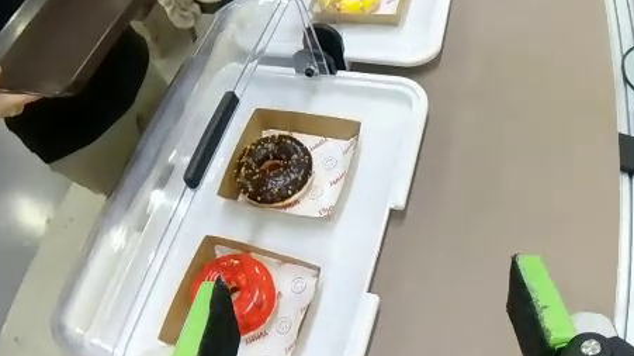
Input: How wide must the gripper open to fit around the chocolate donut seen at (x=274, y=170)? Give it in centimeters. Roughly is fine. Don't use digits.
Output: nine centimetres
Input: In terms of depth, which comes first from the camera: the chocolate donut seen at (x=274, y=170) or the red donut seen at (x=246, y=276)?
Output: the red donut
